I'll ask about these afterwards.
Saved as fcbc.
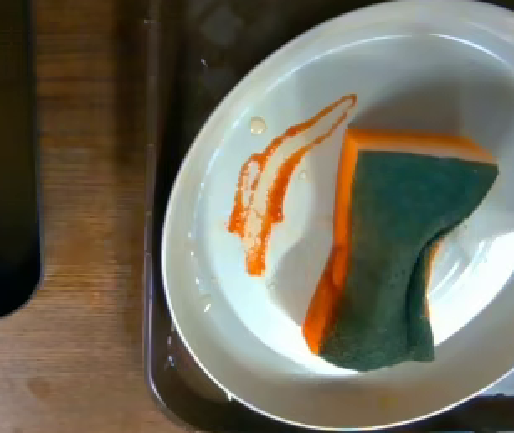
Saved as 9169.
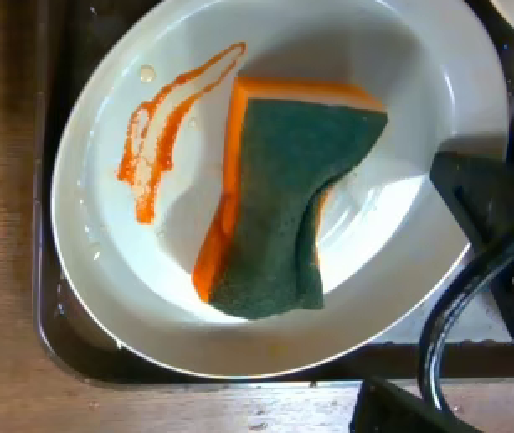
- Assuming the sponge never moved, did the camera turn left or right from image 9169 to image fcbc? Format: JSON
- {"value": "left"}
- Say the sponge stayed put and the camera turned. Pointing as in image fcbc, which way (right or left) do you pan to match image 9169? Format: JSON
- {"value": "right"}
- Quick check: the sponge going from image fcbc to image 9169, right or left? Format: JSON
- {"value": "left"}
